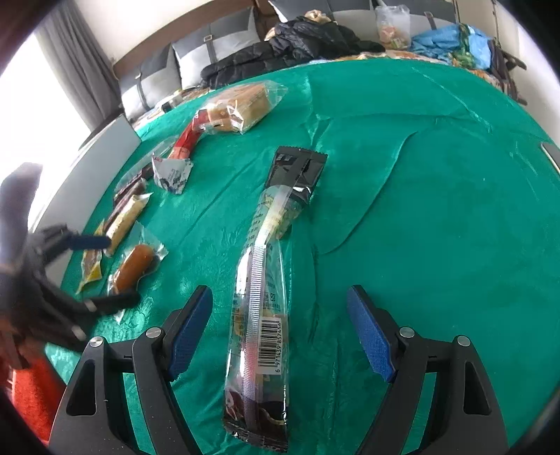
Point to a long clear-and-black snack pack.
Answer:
[263, 298]

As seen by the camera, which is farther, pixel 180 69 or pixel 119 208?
pixel 180 69

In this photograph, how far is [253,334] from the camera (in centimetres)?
9.1

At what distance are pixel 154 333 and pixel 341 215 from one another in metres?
0.138

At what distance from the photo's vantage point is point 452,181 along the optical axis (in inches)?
5.37

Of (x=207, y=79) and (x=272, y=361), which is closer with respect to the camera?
(x=272, y=361)

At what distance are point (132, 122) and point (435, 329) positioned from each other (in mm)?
1714

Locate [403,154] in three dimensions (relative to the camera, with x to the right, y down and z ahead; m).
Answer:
(0.118, -0.073, 0.168)

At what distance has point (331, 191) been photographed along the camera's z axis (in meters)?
0.168

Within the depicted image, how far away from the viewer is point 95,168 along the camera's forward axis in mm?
327

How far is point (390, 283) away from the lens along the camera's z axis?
0.379 feet

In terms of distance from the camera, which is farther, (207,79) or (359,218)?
(207,79)

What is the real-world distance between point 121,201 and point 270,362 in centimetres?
29.7

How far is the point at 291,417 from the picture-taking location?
8.7 centimetres

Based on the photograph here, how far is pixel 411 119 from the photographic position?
195mm

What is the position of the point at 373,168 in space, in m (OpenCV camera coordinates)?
(0.084, -0.055, 0.169)

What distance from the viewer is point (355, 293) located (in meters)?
0.105

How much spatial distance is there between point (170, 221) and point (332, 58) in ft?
2.987
